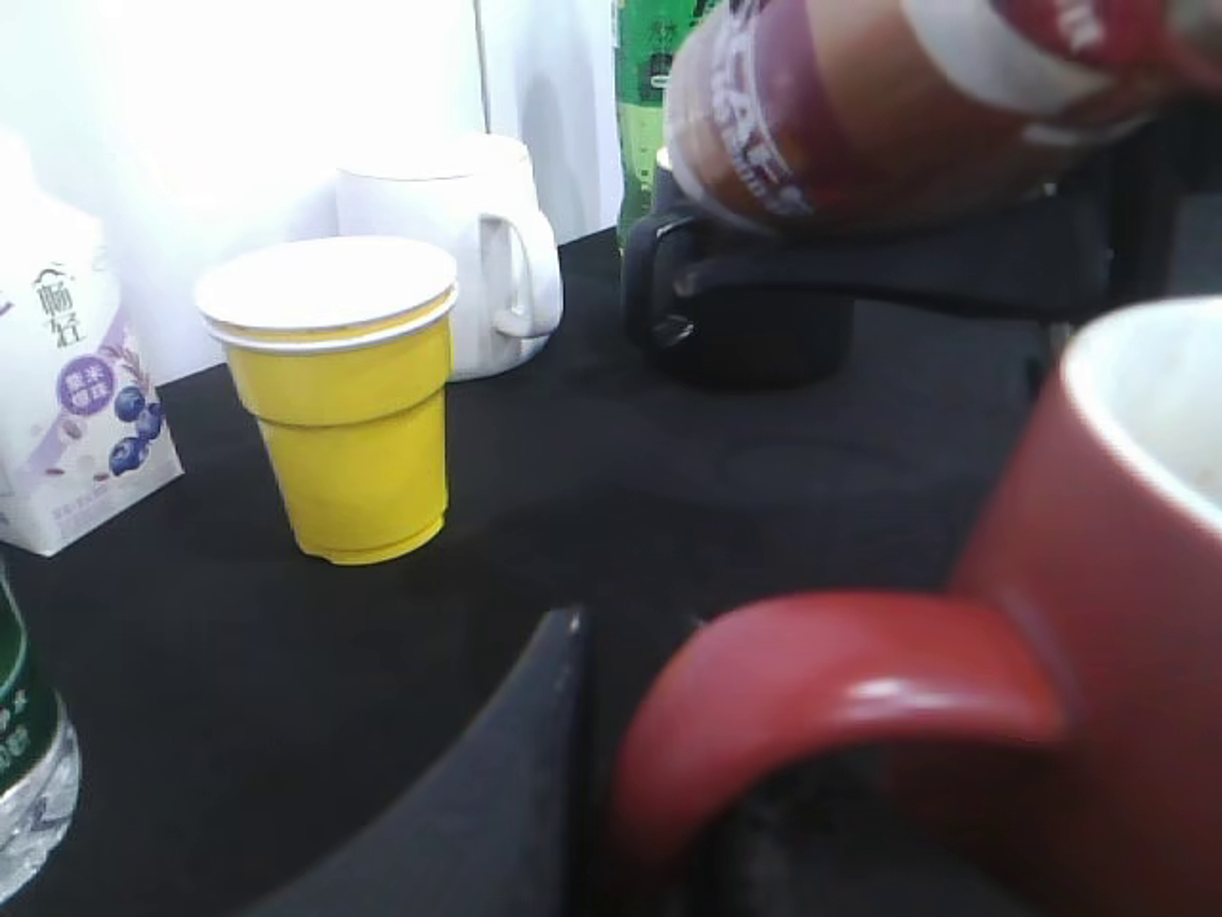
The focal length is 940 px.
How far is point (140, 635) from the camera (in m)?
0.258
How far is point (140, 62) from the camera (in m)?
0.367
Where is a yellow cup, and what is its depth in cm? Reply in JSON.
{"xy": [333, 325], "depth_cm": 24.3}
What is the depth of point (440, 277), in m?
0.272
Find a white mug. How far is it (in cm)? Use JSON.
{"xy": [461, 195], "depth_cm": 37.3}
